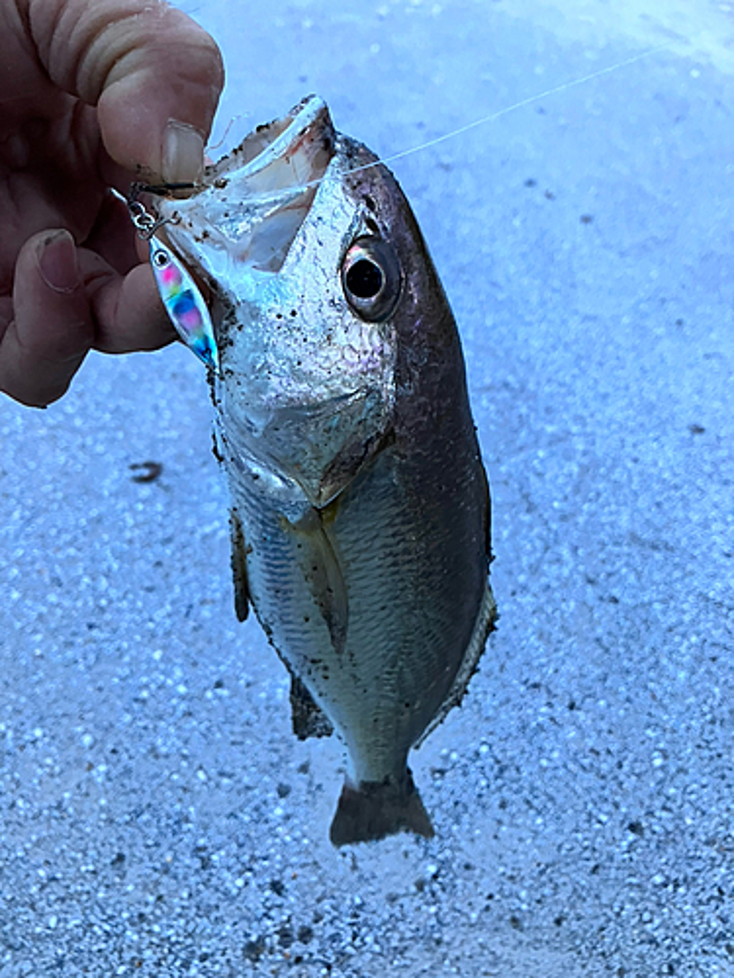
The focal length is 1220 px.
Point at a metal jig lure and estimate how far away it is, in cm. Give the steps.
Position in the image: (175, 278)
Edge pixels: (137, 184), (216, 370)
Span in the image = √((216 - 137)² + (370 - 184)²) = 202 px
Physical span ≈ 4.2 cm
Depth = focal length · physical span / span in the image = 1220 · 4.2 / 202 = 25.4 cm
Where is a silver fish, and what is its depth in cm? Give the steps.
Position in the image: (343, 448)
Edge pixels: (290, 114), (408, 830)
Span in the image = √((408 - 290)² + (830 - 114)²) = 726 px
Physical span ≈ 16.2 cm
Depth = focal length · physical span / span in the image = 1220 · 16.2 / 726 = 27.2 cm
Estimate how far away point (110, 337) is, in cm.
32.7
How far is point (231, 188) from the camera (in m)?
0.250
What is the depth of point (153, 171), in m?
0.268
